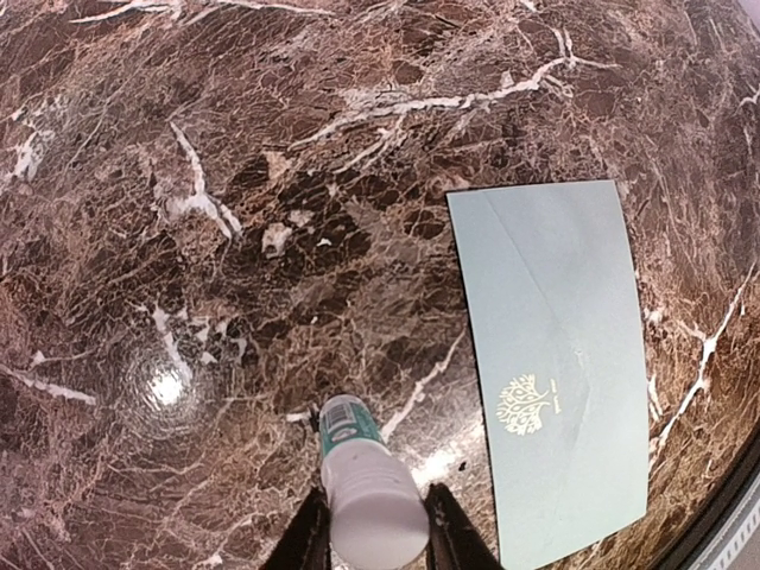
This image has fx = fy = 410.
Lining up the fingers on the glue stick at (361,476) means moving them 0.2 inches to the left and 0.3 inches up.
